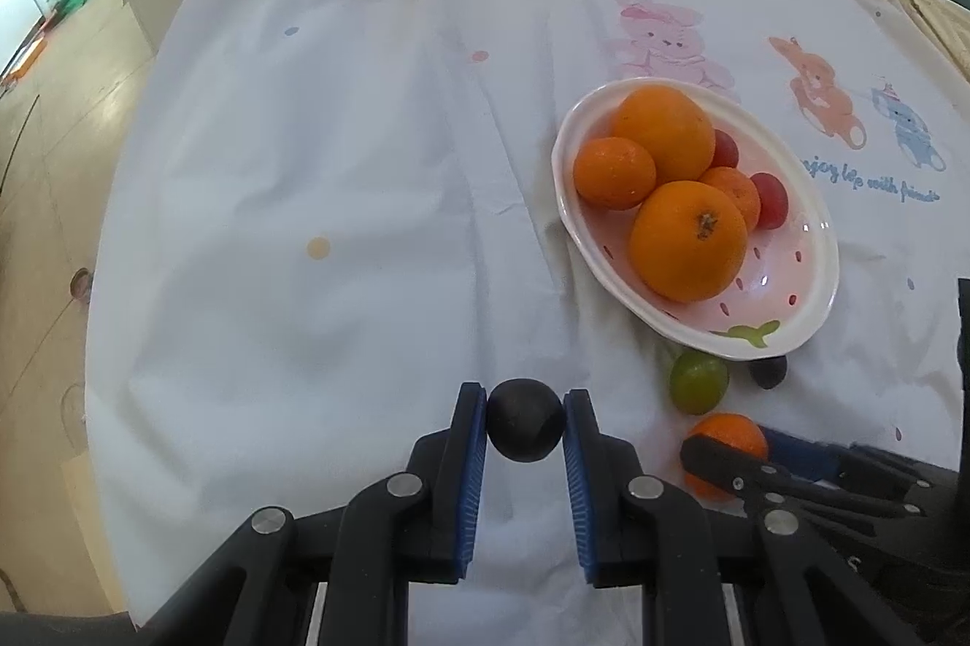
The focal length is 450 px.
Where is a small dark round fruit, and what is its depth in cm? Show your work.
Pixel: (525, 413)
Edge pixels: (525, 378), (525, 461)
Size in the image = 461 − 378 = 83 px
Actual size ≈ 2.3 cm
Distance = focal length × actual size / size in the image = 450 × 2.3 / 83 = 12.5 cm
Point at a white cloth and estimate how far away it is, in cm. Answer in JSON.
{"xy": [367, 74], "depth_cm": 23.4}
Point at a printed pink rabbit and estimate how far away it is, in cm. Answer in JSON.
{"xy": [825, 104], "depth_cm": 33.2}
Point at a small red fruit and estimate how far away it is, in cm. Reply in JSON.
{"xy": [773, 196], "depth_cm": 25.6}
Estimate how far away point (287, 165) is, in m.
0.199
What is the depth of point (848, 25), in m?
0.423
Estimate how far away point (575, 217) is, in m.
0.224
